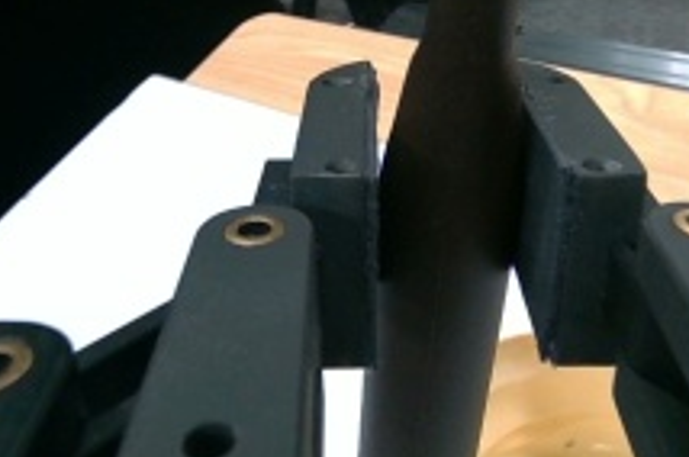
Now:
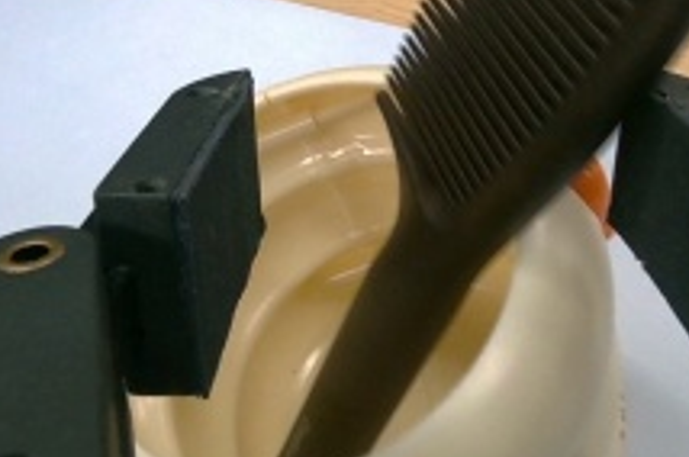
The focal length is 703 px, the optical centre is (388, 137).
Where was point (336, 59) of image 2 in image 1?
hidden
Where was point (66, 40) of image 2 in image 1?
[198, 178]
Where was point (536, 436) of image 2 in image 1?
out of view
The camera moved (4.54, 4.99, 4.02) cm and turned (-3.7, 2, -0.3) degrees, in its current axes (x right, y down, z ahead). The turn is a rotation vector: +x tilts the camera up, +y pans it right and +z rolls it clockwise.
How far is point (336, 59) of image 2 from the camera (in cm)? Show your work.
Same point in image 1: hidden, so can't triangulate
Depth ≈ 30.9 cm
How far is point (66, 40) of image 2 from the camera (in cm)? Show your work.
Same point in image 1: (198, 178)
Lens distortion: small
Corrected for the turn = (198, 178) rotated by (3.7, -2, 0.3) degrees = (172, 132)
Shift in x = 172 - 66 = 106 px
Pixels from centre = 172 - 388 = -216 px
Depth = (focal length * move right - pixels from centre * move ahead) / shift = (703 * 4.54 - (-216) * 4.02) / 106 = (3191.62 - (-868.32)) / 106 = 4059.94 / 106 = 38.3 cm
